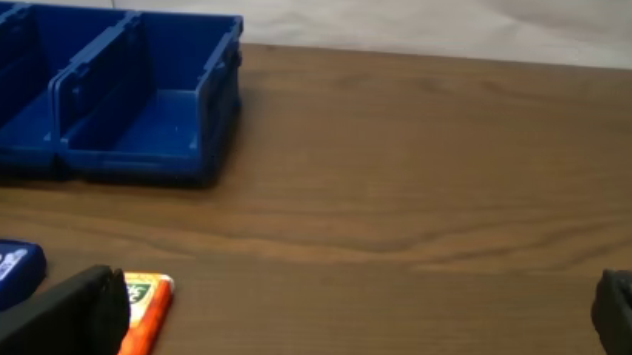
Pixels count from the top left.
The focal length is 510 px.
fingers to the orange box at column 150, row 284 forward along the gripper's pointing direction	5.0 in
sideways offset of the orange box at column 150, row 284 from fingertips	Left by 4.8 in
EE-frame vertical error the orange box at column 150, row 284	Down by 5.5 in
